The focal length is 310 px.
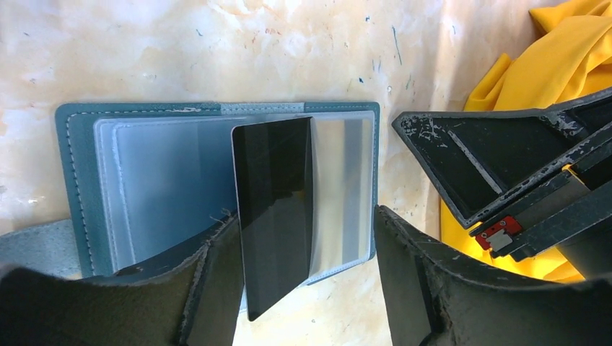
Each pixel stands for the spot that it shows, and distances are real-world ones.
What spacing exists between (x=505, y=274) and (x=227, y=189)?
0.373ft

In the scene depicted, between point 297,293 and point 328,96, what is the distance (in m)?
0.115

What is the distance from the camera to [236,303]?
125 millimetres

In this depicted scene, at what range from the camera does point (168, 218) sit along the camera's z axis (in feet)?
0.437

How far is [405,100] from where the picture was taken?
21.2 centimetres

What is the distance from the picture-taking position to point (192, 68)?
0.131 metres

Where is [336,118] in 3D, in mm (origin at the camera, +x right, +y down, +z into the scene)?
(14, -31, 176)

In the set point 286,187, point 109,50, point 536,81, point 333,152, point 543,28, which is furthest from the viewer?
point 543,28

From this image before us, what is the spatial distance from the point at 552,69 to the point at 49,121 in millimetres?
275

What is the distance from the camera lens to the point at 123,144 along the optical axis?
11.9 cm

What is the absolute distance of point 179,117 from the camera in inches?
5.14

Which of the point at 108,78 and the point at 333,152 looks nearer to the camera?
the point at 108,78

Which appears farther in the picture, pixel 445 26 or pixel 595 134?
pixel 445 26

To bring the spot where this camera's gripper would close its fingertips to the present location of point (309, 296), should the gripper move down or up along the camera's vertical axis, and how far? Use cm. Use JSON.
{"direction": "down", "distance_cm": 5.5}

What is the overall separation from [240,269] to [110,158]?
67 mm

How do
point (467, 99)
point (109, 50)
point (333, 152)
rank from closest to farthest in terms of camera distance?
point (109, 50), point (333, 152), point (467, 99)

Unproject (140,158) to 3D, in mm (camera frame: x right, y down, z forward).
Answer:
(-68, -6, 124)

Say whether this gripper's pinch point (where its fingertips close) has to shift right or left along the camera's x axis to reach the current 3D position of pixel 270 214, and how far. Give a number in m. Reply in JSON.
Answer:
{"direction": "left", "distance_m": 0.019}

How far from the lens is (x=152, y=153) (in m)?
0.126

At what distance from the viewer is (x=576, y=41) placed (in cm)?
20.1

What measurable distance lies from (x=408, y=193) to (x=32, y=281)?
21.8 cm

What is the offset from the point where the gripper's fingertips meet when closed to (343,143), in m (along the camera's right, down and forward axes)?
(0.019, -0.037, 0.033)

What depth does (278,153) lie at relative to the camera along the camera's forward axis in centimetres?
14.2

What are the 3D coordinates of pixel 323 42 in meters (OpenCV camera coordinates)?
(0.007, -0.071, 0.167)

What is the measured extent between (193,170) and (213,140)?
1.6 centimetres

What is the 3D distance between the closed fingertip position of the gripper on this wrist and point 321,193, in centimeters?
3.1

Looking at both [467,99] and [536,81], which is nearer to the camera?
[536,81]
